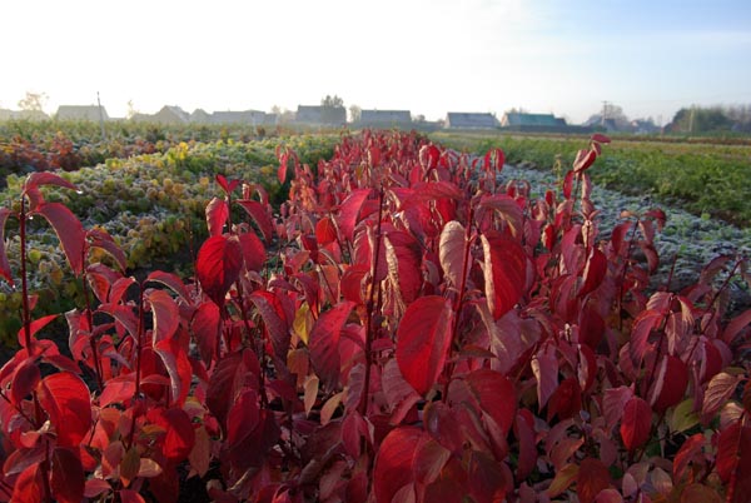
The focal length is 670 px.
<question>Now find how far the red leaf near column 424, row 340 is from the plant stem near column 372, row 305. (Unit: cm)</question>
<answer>5.6 cm</answer>
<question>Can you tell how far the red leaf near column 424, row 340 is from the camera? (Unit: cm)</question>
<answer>58.8 cm</answer>
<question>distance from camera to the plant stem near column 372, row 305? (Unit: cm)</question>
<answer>60.0 cm</answer>
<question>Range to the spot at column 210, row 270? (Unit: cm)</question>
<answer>59.5 cm</answer>
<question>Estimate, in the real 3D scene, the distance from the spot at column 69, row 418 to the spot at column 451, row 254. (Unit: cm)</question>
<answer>36.6 cm</answer>
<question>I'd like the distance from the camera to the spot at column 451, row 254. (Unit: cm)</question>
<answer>58.9 cm</answer>
